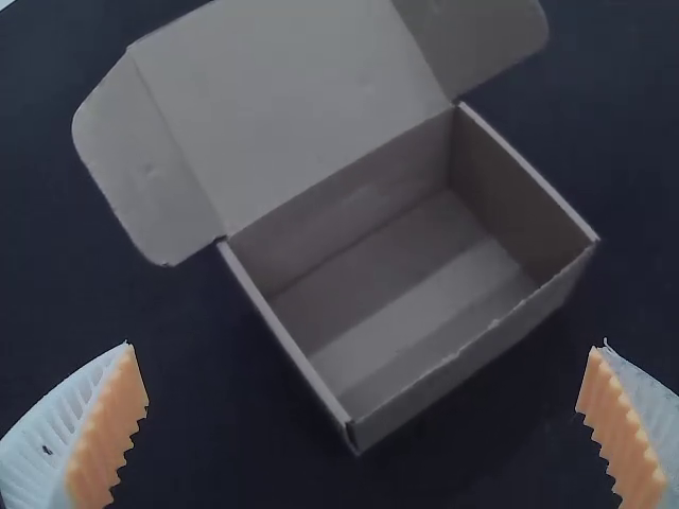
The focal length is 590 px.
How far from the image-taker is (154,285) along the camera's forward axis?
40.9 centimetres

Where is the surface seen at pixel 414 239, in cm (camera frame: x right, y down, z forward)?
(3.4, -1.8, 41.5)

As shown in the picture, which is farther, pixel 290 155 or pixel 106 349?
pixel 106 349

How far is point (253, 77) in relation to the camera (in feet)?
1.051

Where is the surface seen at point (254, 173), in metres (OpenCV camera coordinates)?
(-0.063, -0.052, 0.322)

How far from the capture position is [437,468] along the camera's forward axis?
1.111ft

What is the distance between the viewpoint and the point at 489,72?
33.0 centimetres

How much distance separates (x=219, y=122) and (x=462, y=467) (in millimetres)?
250

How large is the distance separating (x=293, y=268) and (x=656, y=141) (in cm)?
33.3

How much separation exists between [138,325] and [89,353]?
0.046 meters

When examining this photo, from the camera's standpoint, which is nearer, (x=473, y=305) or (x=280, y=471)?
(x=280, y=471)

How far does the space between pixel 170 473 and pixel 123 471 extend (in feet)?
0.119

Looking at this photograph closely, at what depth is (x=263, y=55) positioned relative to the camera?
1.056 feet

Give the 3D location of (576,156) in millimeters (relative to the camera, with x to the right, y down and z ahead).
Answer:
(173, -89, 446)

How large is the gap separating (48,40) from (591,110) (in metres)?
0.635

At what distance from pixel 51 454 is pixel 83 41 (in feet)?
2.074

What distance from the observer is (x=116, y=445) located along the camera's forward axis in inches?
4.34

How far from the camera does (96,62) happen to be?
547 millimetres

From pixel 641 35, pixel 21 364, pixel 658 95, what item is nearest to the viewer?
pixel 21 364

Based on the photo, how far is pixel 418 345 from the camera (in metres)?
0.377

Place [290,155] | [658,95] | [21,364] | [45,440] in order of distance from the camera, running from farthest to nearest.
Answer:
[658,95]
[21,364]
[290,155]
[45,440]

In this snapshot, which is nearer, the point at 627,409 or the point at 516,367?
the point at 627,409

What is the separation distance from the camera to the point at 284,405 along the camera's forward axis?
36.2 centimetres
